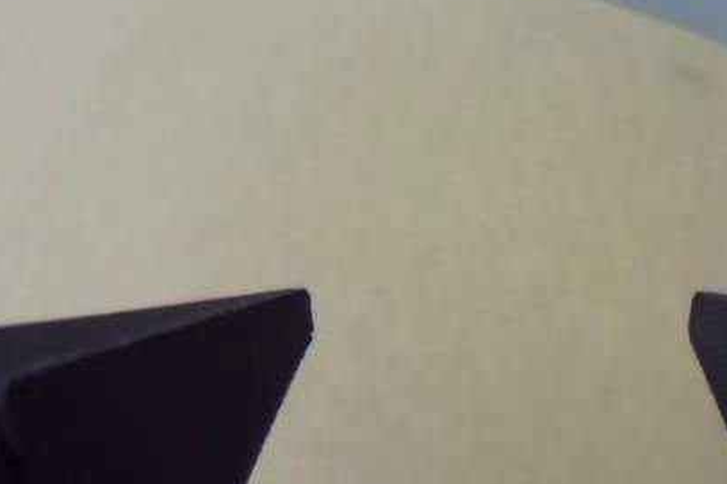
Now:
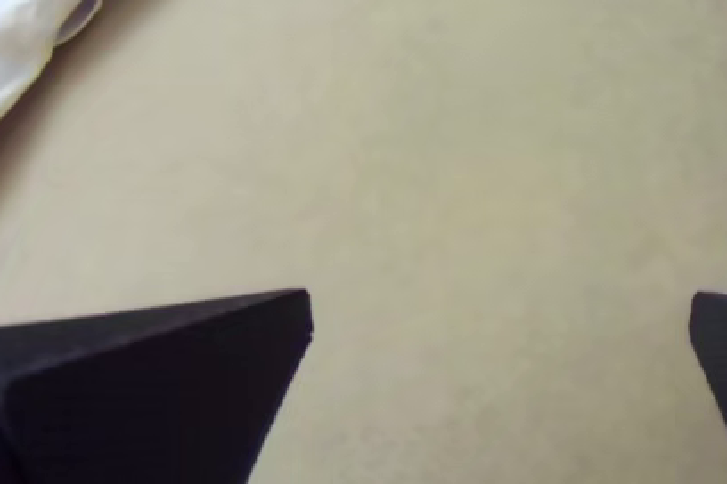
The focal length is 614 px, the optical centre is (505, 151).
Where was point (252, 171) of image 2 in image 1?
[373, 415]
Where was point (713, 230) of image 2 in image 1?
out of view
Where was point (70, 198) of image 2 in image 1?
hidden
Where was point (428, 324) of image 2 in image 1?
out of view
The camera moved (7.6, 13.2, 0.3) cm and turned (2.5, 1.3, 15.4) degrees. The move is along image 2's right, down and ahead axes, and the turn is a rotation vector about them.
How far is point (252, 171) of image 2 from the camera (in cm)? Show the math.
Same point in image 1: (373, 415)
Lens distortion: too large to triangulate
Depth: about 24.1 cm
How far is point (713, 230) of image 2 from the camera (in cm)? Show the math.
Same point in image 1: out of view, so can't triangulate
Depth: about 22.5 cm
